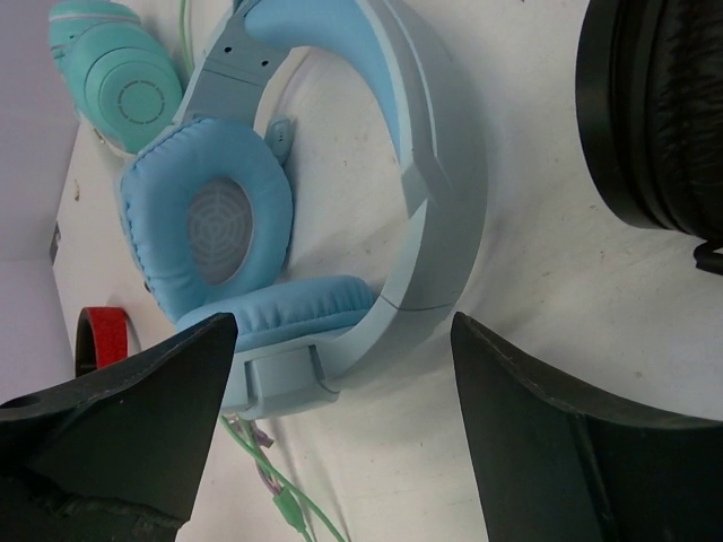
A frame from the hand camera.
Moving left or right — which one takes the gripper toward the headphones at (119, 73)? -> Left.
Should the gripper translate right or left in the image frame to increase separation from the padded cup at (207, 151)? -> Right.
